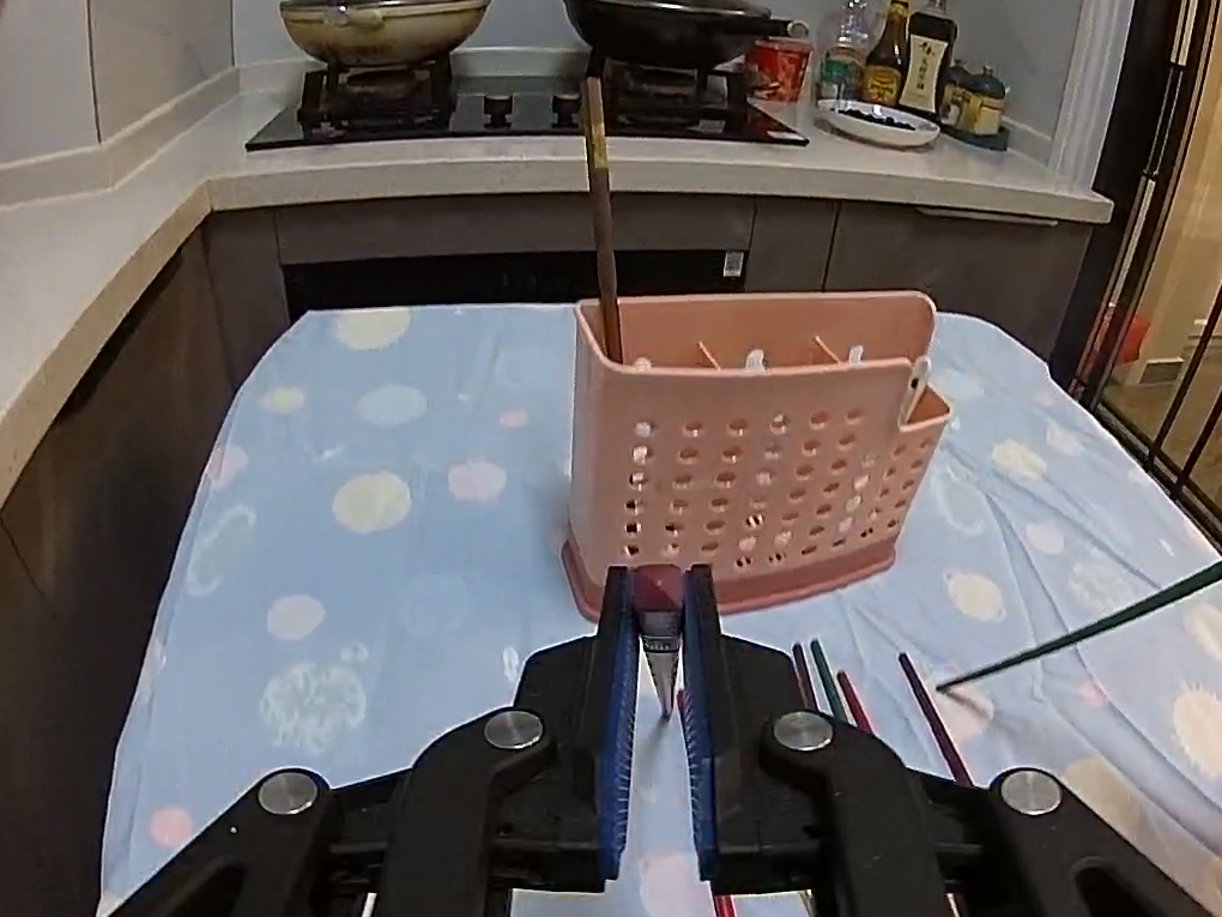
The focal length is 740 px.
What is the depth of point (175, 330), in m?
0.653
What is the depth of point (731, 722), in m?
0.079
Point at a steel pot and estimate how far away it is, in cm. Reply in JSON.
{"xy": [380, 19], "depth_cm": 82.8}
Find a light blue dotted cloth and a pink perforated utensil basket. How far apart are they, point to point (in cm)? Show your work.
Light blue dotted cloth: pixel (367, 581), depth ≈ 34.9 cm
Pink perforated utensil basket: pixel (779, 474), depth ≈ 32.3 cm
Offset across the image ≈ 21.2 cm
Depth offset = 34.9 − 32.3 = 2.6 cm
Distance = √(offset across the image² + depth offset²) = √(21.2² + 2.6²) = 21.4 cm
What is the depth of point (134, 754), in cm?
23.7
